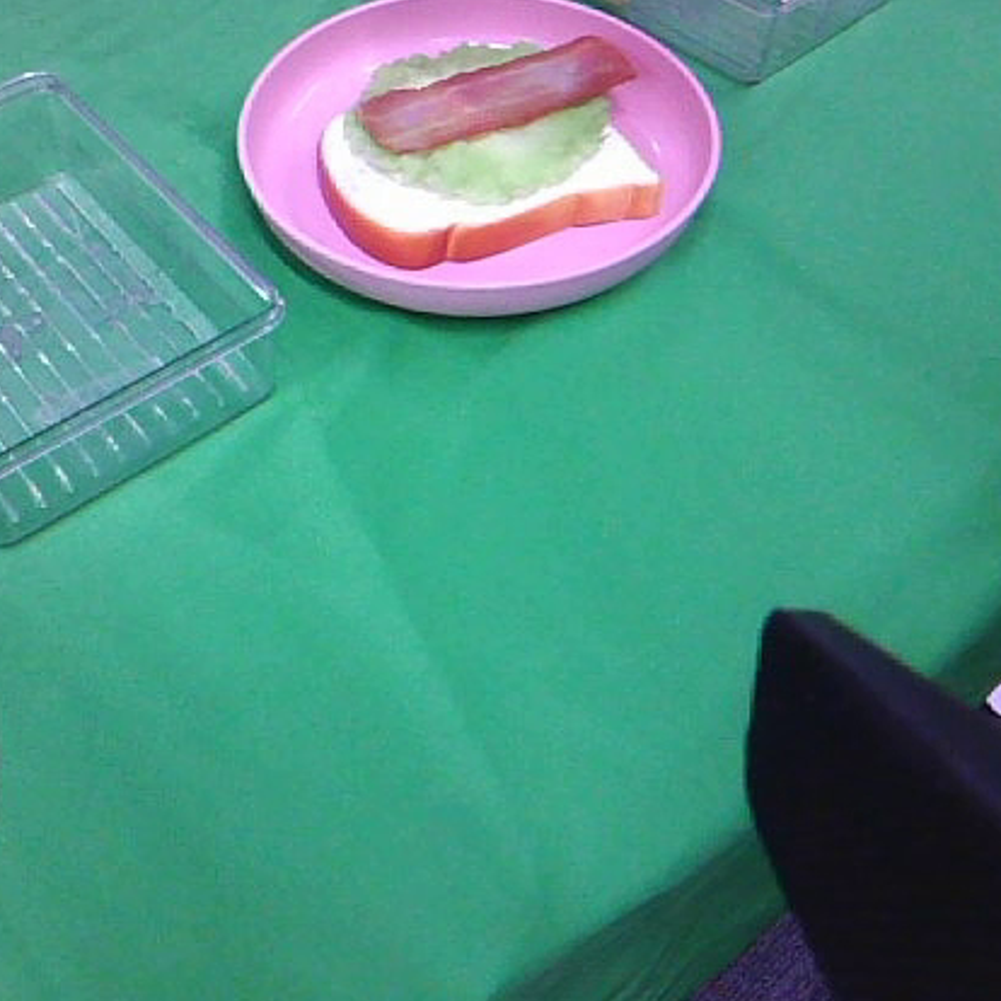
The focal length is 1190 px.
Query: Measure the straight-line distance from the bacon at (506, 95) to the plate at (317, 76).
(a) 6.4 centimetres
(b) 9.5 centimetres
Result: (b) 9.5 centimetres
Query: Where along the depth axis is the plate at (317, 76), counting from the camera?
(a) 95.8 centimetres
(b) 57.5 centimetres
Result: (b) 57.5 centimetres
Query: Can u tell how long the bacon at (506, 95) is
(a) 26.8 centimetres
(b) 56.9 centimetres
(c) 120.8 centimetres
(d) 12.6 centimetres
Result: (d) 12.6 centimetres
